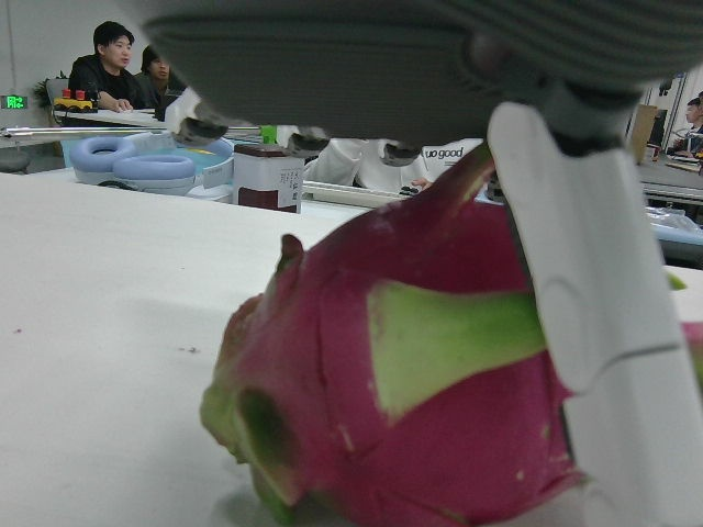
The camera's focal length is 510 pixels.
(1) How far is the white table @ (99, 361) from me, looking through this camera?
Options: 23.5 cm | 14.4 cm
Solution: 23.5 cm
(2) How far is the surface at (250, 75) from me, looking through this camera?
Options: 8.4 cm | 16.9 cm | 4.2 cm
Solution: 8.4 cm
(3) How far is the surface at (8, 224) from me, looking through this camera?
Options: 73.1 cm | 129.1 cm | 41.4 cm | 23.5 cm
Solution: 41.4 cm
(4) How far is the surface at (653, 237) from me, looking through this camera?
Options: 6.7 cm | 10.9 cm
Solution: 6.7 cm
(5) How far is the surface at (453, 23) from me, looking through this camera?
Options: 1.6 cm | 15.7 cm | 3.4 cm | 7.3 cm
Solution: 7.3 cm
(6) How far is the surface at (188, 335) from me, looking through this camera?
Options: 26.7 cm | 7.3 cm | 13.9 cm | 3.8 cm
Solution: 26.7 cm
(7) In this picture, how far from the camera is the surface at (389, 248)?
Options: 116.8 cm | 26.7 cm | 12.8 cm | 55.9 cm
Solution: 12.8 cm
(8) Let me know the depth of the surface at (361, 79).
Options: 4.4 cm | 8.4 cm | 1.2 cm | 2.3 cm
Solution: 8.4 cm
